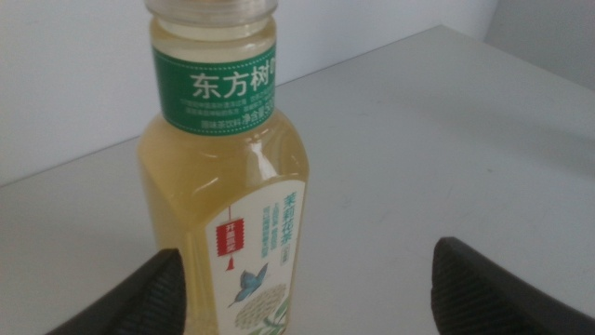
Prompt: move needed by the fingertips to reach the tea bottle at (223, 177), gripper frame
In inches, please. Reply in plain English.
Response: About 1.1 inches to the left, 0.7 inches up and 1.2 inches forward.

